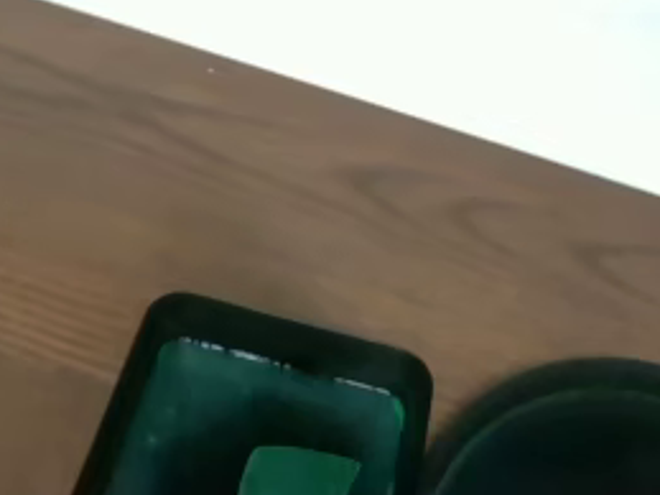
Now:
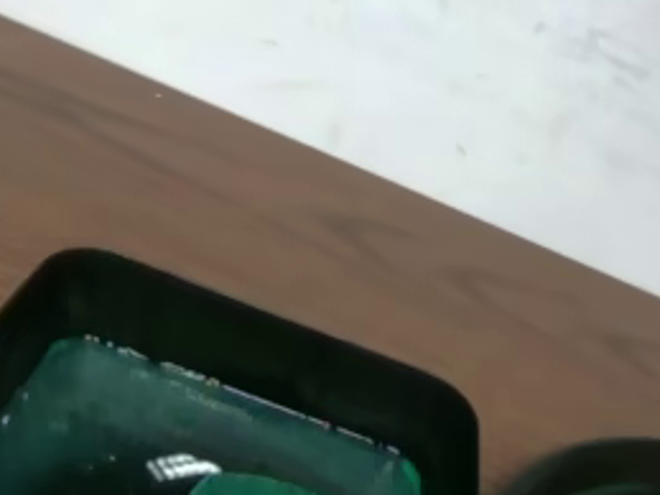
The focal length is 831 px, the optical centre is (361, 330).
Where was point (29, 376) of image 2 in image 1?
[150, 377]
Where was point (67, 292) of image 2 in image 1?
[165, 318]
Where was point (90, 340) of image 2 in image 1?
[184, 340]
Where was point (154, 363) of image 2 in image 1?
[225, 351]
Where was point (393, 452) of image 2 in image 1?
[385, 393]
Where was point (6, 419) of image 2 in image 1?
[141, 409]
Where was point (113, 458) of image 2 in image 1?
[205, 429]
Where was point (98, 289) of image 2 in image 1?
[182, 314]
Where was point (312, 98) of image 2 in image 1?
[334, 57]
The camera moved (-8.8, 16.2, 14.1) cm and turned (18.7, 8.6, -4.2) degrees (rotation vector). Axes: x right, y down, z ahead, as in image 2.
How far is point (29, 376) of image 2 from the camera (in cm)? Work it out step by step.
Match in image 1: (150, 377)
Lens distortion: small
With the camera's turn undone = (150, 377) rotated by (-18.7, -8.6, 4.2) degrees = (-26, 652)
Parallax in y = 652 - 376 = 276 px
Pixels from centre = 652 - 330 = 322 px
Depth = (focal length * move down - pixels from centre * move ahead) / parallax = (831 * 16.2 - 322 * 14.1) / 276 = (13462.2 - 4540.2) / 276 = 8922 / 276 = 32.3 cm
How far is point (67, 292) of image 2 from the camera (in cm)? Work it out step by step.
Match in image 1: (165, 318)
Lens distortion: small
With the camera's turn undone = (165, 318) rotated by (-18.7, -8.6, 4.2) degrees = (4, 584)
Parallax in y = 584 - 292 = 292 px
Pixels from centre = 584 - 330 = 254 px
Depth = (focal length * move down - pixels from centre * move ahead) / parallax = (831 * 16.2 - 254 * 14.1) / 292 = (13462.2 - 3581.4) / 292 = 9880.8 / 292 = 33.8 cm
